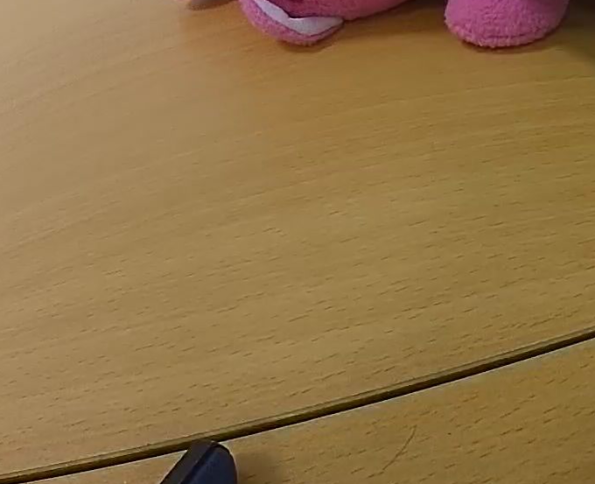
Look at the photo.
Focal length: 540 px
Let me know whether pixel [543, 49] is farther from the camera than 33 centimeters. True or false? False
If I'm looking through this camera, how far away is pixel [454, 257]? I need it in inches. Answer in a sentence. The camera is separated from pixel [454, 257] by 5 inches.
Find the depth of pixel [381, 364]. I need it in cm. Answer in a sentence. From the lens, pixel [381, 364] is about 11 centimeters away.
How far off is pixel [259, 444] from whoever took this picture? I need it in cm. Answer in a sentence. From where the picture was taken, pixel [259, 444] is about 11 centimeters away.
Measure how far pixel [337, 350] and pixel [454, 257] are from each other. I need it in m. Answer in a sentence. The direct distance between pixel [337, 350] and pixel [454, 257] works out to 0.03 meters.
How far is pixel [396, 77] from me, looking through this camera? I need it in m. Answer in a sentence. The range from the camera to pixel [396, 77] is 0.17 meters.
